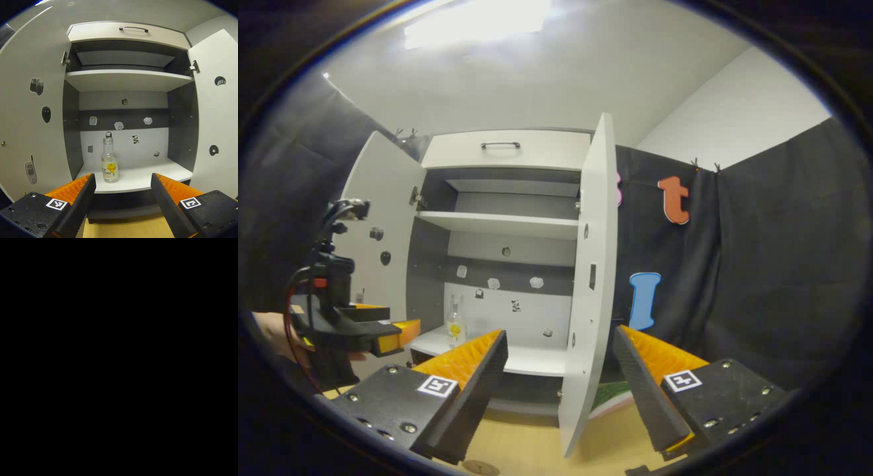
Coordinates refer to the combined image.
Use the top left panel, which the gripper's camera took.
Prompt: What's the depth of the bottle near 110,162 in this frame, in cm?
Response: The bottle near 110,162 appears at a camera distance of 37.7 centimetres.

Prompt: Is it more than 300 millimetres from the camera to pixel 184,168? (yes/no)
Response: Yes

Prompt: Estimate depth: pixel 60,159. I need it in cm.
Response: From the viewpoint of this photo, pixel 60,159 is 27.2 centimetres away.

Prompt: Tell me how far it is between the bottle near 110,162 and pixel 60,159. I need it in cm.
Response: The bottle near 110,162 and pixel 60,159 sit about 17.4 centimetres from each other.

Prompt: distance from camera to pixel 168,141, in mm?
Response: The depth of pixel 168,141 is 611 millimetres.

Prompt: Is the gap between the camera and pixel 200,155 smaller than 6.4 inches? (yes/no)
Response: No

